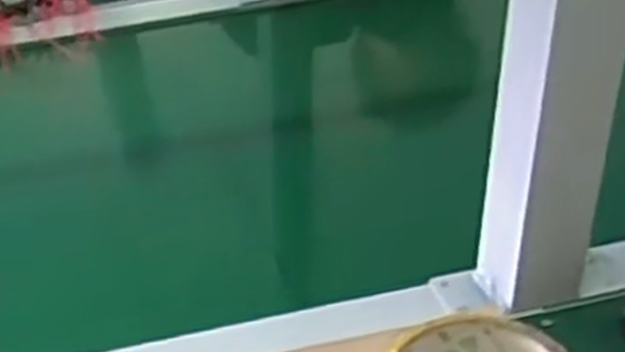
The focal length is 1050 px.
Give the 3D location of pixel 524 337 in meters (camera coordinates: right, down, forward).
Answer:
(0.097, 0.075, 0.497)

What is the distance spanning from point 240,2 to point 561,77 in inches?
19.47

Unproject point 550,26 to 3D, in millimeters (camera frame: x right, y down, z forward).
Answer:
(104, -66, 489)

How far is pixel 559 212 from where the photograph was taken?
54.8 centimetres

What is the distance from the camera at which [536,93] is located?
0.512 metres

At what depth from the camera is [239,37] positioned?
41.85 inches

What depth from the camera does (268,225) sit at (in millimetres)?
1090

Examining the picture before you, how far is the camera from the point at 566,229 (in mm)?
558

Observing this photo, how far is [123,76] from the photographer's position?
1.069 meters

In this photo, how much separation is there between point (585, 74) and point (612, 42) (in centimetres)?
1.8

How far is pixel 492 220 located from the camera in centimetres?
58.4

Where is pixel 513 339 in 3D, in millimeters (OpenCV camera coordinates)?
(93, 76, 501)

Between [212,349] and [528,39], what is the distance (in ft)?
0.716

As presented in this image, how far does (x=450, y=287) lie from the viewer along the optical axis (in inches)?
23.69

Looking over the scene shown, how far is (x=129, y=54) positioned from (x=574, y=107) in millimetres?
637

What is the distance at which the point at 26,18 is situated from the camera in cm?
90.6
